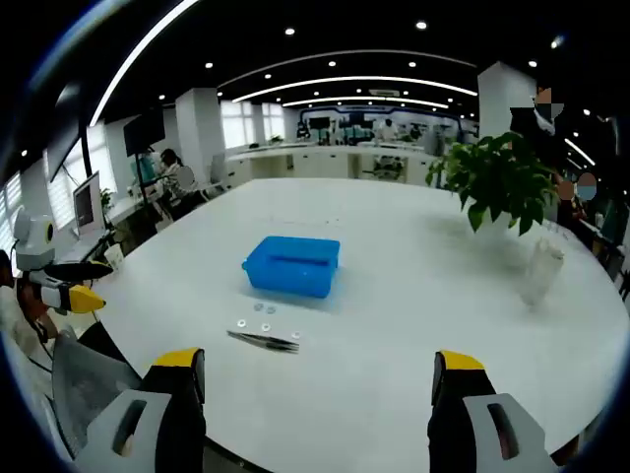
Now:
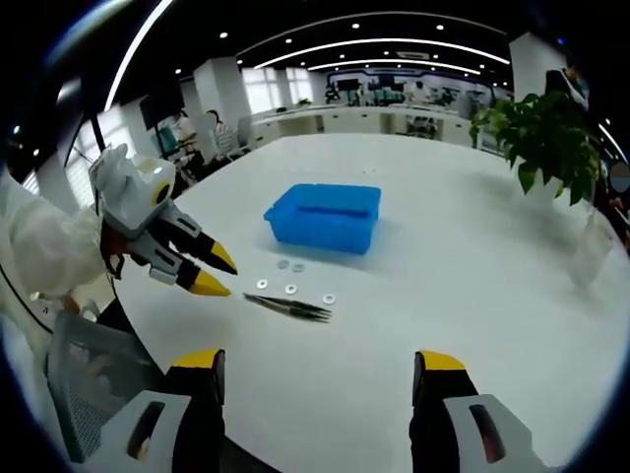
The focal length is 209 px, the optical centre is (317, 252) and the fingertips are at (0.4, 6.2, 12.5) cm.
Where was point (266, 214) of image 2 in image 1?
[243, 264]
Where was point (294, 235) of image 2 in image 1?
[267, 281]
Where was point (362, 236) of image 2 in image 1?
[324, 282]
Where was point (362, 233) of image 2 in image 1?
[324, 280]
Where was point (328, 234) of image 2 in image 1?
[295, 282]
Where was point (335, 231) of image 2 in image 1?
[301, 278]
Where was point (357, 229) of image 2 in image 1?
[320, 276]
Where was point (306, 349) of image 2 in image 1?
[281, 374]
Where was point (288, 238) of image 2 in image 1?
[262, 285]
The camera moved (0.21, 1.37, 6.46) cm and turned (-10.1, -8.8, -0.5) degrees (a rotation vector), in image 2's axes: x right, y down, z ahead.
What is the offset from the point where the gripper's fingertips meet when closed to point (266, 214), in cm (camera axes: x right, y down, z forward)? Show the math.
Match in image 1: (243, 264)
Lens distortion: too large to triangulate
Estimated depth: about 32.3 cm
Right of the camera: about -8.2 cm
Down from the camera: about -6.1 cm
Offset = (right, down, depth) - fingertips = (-8.2, -6.1, 32.3) - (0.4, 6.2, 12.5) = (-8.6, -12.3, 19.8) cm
Between the fingers? no
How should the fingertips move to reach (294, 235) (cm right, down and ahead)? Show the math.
Match in image 1: (267, 281)
Lens distortion: small
Corrected for the turn = (267, 281) rotated by (10.1, 8.8, 0.5) degrees = (300, 243)
Disparity in y = 243 - 235 = 8 px, too small to triangulate
Estimated depth: about 32.3 cm
Right of the camera = (x - centre x) * depth / focal length = (294 - 317) * 32.3 / 209 = -3.6 cm
Down from the camera = (y - centre y) * depth / focal length = (235 - 252) * 32.3 / 209 = -2.6 cm
Offset = (right, down, depth) - fingertips = (-3.6, -2.6, 32.3) - (0.4, 6.2, 12.5) = (-4.0, -8.8, 19.8) cm
Between the fingers? no
